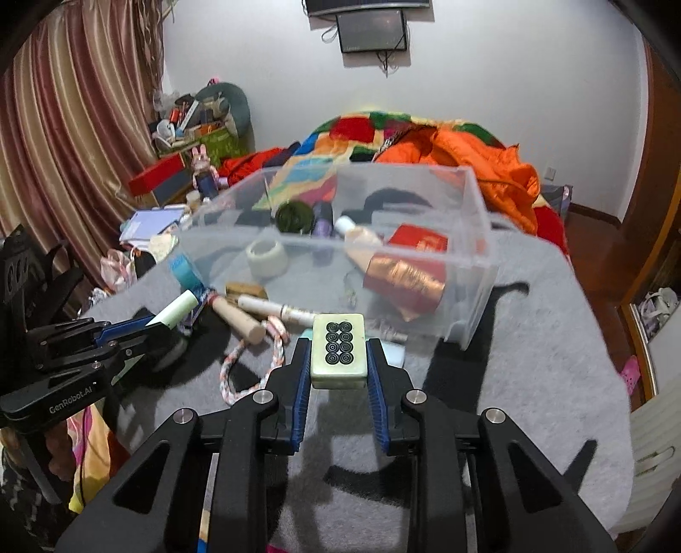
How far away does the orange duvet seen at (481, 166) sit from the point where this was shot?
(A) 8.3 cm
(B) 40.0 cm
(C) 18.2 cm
(B)

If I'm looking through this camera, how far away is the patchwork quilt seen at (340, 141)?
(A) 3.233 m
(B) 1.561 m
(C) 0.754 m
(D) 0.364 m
(C)

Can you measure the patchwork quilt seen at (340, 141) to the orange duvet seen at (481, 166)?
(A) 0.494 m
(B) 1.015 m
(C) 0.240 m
(A)

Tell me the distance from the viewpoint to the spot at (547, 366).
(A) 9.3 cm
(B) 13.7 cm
(B)

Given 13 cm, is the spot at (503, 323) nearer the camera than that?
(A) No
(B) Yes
(A)

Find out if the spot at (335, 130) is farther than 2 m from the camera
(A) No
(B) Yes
(A)

